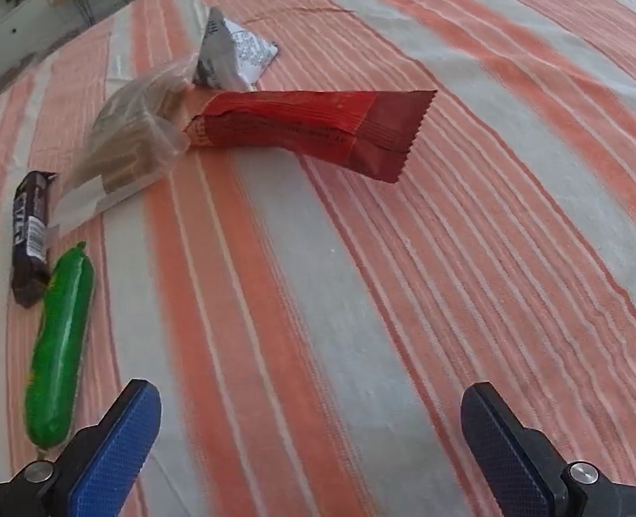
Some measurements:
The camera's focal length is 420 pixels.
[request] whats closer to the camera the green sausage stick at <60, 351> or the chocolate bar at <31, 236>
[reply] The green sausage stick
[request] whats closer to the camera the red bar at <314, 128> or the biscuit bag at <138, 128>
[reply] The red bar
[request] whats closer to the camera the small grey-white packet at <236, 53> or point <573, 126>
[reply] Point <573, 126>
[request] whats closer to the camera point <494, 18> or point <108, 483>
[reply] Point <108, 483>
